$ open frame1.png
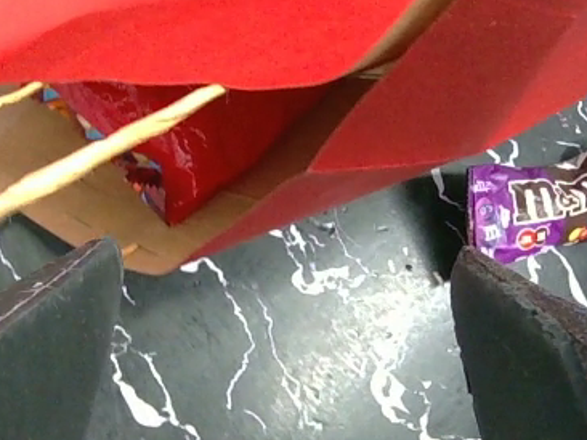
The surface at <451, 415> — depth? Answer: 34.2 centimetres.
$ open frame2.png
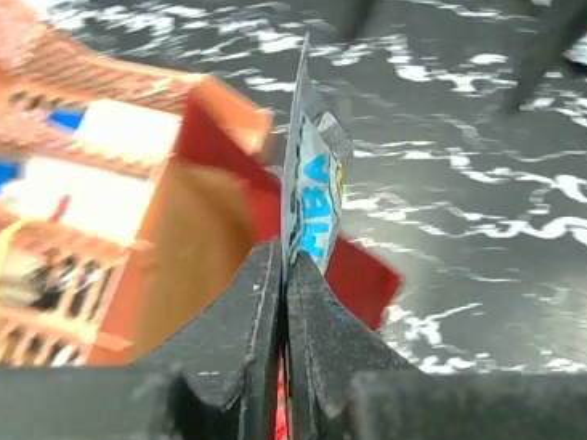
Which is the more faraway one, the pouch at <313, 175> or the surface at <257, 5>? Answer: I think the surface at <257, 5>.
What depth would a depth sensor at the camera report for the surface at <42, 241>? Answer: About 62.2 centimetres.
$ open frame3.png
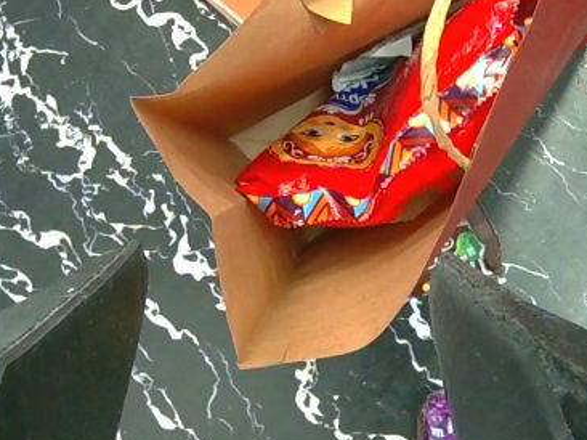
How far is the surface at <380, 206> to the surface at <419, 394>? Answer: Close to 23.2 centimetres.
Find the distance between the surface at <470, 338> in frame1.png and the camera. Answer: Estimated at 13.7 centimetres.
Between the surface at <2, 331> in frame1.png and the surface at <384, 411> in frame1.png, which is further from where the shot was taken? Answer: The surface at <384, 411> in frame1.png is deeper.
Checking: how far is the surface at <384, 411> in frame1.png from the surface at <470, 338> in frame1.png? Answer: Approximately 20.8 centimetres.
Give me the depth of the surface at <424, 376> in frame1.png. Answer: Somewhere near 34.0 centimetres.
